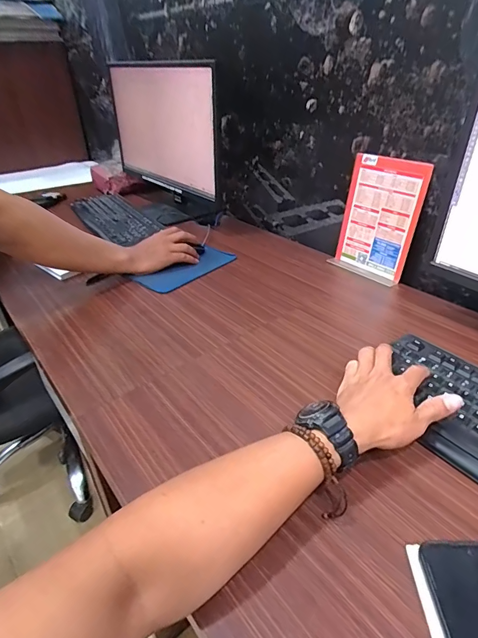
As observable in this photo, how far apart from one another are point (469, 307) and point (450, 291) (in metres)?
0.042

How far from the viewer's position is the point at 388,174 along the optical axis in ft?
2.269

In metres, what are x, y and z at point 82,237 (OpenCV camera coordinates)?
(-0.305, -0.158, 0.739)

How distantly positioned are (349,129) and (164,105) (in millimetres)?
521

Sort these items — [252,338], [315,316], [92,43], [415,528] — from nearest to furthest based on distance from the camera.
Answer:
[415,528] → [252,338] → [315,316] → [92,43]

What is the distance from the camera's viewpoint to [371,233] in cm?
74.3

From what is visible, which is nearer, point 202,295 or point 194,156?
point 202,295

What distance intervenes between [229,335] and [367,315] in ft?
0.823

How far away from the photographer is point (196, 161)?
106.8 cm

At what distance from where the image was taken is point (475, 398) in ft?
1.459

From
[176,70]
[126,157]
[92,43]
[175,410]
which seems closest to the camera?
[175,410]

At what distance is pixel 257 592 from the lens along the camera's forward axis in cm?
30.4

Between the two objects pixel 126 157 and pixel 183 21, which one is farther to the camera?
pixel 126 157

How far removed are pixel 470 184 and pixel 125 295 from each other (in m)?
0.577

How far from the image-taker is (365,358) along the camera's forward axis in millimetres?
454

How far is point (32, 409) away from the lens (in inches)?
39.85

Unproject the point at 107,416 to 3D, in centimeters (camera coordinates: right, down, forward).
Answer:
(-16.0, 11.9, 46.1)

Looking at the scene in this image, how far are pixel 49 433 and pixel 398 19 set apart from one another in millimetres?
1449

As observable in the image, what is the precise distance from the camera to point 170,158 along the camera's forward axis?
1073mm

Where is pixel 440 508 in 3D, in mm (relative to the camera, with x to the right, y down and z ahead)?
(189, 178, 357)

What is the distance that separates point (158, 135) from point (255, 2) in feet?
1.301

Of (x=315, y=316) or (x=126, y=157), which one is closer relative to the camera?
(x=315, y=316)

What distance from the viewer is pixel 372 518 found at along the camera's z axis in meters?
0.351
